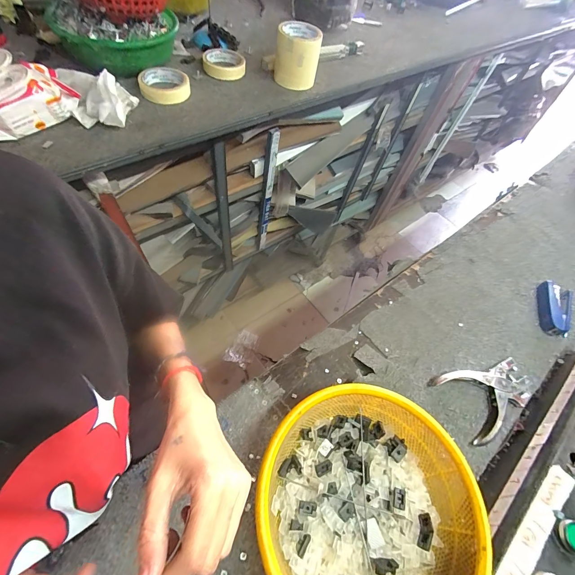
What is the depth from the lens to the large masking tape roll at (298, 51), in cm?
64.7
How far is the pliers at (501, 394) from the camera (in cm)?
46.0
